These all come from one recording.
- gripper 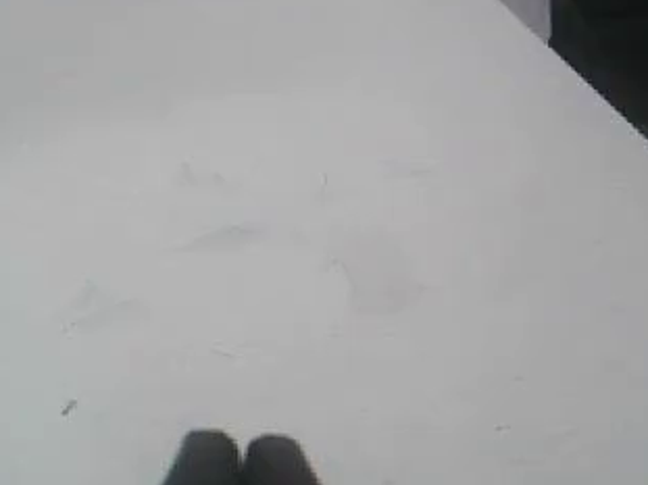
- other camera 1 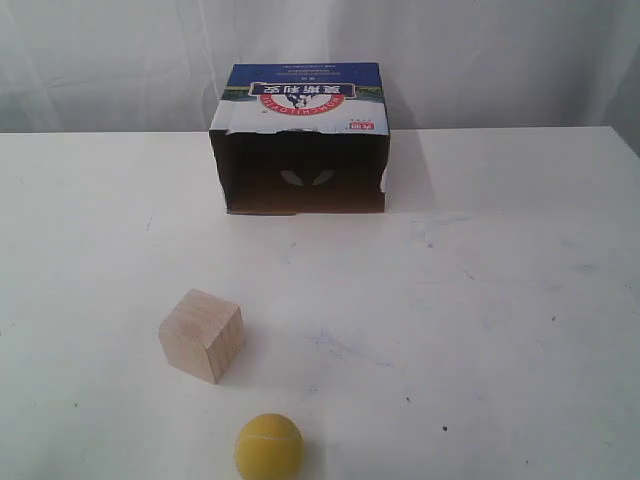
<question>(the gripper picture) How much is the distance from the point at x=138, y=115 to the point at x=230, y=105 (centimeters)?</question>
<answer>4.4 cm</answer>
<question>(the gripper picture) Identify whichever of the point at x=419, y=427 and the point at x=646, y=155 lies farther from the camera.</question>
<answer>the point at x=646, y=155</answer>
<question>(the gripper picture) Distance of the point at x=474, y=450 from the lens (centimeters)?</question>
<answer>31.3 cm</answer>
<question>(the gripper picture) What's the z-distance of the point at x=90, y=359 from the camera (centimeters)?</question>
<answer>35.3 cm</answer>
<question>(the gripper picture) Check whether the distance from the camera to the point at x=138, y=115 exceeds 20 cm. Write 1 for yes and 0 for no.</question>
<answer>1</answer>
